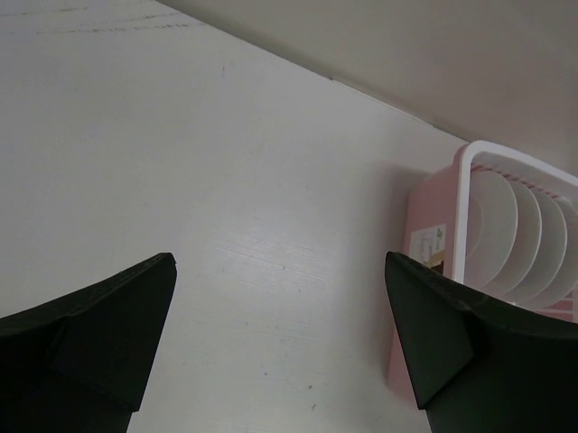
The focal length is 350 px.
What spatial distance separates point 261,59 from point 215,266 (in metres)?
0.335

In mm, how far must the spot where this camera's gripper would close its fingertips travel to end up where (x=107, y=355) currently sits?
72

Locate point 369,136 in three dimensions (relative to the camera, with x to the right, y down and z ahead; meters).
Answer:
(0.136, -0.148, 0.615)

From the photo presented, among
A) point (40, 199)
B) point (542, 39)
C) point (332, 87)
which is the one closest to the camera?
point (40, 199)

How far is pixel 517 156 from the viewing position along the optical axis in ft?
1.709

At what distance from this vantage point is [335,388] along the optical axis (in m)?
0.514

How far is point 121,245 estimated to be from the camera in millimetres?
437

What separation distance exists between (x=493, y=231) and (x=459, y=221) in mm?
48

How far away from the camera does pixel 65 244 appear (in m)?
0.414

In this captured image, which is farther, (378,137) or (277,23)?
(378,137)

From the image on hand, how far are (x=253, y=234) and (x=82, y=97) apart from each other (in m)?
0.284

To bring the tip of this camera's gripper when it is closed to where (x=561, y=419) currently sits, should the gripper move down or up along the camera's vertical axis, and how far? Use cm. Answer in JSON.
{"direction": "down", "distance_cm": 1.6}

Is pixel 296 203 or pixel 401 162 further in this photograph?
pixel 401 162

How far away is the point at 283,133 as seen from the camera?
55.2 centimetres

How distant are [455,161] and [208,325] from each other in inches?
16.06

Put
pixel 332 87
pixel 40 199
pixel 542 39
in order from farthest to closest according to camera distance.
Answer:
pixel 332 87 → pixel 542 39 → pixel 40 199

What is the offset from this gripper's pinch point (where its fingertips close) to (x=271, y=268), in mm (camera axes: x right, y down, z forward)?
(-23, 51, 358)

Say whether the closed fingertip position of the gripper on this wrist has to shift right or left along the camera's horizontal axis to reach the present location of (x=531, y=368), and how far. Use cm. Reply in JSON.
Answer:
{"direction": "right", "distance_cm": 4.7}

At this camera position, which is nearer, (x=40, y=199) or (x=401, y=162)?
(x=40, y=199)

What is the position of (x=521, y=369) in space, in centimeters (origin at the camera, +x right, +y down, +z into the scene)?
(4.1, 2.6, 6.2)

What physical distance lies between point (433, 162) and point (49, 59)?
623mm

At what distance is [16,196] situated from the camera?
406mm

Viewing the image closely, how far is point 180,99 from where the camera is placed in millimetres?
499

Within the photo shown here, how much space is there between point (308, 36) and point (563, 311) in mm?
609

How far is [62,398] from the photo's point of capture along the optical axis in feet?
0.256

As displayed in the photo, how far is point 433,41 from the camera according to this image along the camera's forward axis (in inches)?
19.53

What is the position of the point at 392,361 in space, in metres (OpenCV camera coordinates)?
(0.155, 0.215, 0.542)
